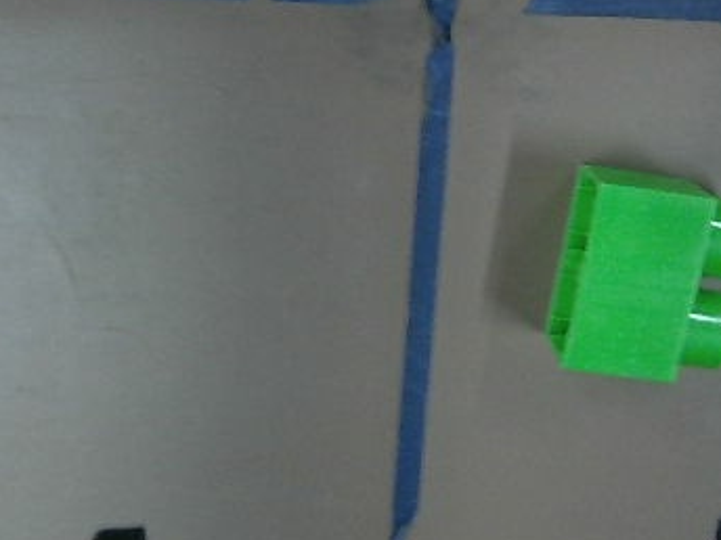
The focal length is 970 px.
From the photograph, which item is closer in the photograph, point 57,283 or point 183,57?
point 183,57

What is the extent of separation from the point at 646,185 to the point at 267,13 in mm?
137

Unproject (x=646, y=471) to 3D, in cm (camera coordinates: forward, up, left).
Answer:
(36.9, -7.5, -10.6)

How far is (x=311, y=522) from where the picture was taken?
0.379 metres

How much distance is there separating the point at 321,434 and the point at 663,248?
142mm

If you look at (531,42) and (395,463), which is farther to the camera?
(395,463)

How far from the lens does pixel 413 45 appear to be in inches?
12.78

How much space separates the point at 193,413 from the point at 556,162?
0.161m

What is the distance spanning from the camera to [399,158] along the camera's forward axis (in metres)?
0.336

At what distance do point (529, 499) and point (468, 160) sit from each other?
0.434ft

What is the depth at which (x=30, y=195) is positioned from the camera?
1.127 feet

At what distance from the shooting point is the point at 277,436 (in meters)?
0.369

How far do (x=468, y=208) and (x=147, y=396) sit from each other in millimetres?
138

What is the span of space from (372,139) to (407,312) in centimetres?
6.5

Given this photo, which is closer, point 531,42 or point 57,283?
point 531,42

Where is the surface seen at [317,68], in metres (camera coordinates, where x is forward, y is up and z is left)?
(0.327, 0.069, 0.015)

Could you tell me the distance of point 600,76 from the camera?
326 millimetres

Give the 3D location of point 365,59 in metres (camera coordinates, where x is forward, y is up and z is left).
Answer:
(0.326, 0.071, -0.002)

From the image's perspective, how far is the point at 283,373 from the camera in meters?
0.361

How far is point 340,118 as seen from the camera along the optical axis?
0.332 metres

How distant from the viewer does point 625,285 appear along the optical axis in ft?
1.024
